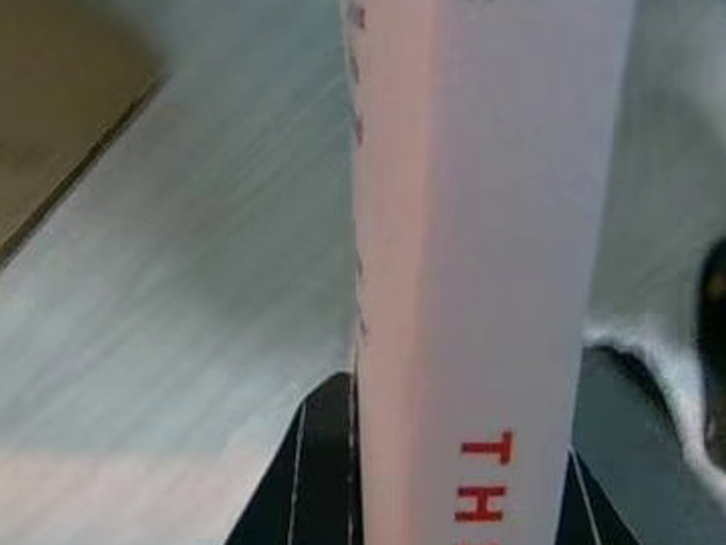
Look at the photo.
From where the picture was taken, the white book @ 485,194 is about 5.4 cm away.
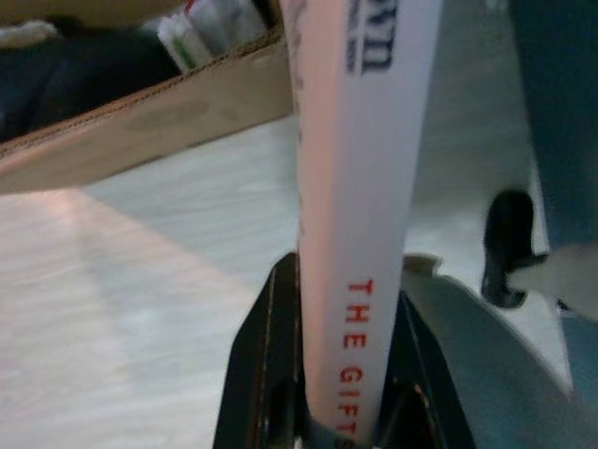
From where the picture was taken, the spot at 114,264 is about 62.6 cm away.
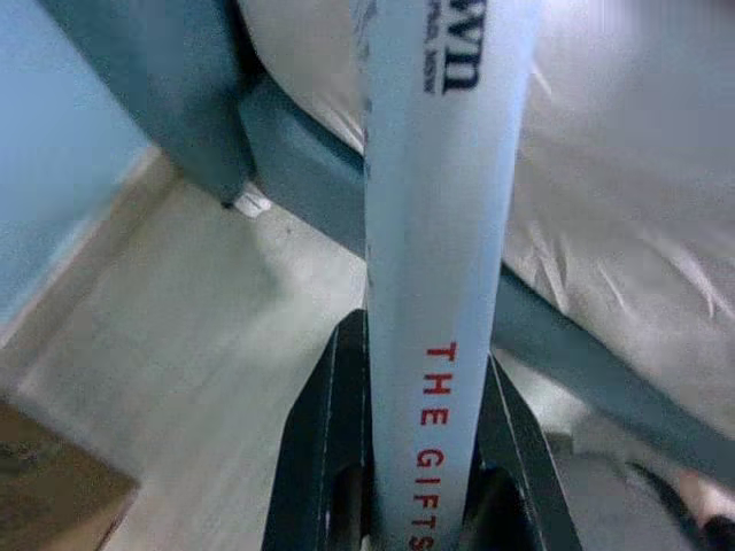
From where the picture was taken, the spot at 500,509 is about 6.8 cm away.
